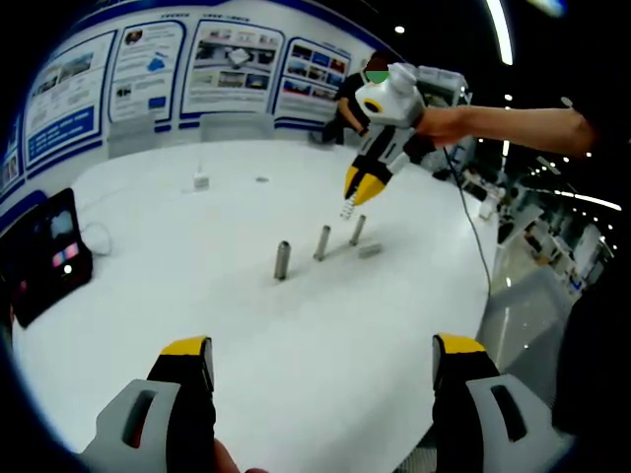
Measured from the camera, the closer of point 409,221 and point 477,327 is point 477,327.
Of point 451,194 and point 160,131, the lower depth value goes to point 451,194.
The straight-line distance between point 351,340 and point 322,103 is 2757 millimeters.
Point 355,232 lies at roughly 362 millimeters from the camera.
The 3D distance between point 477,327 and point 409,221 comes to 340 millimeters.
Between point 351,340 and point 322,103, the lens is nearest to point 351,340.
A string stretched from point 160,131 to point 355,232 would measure 2053 millimeters.
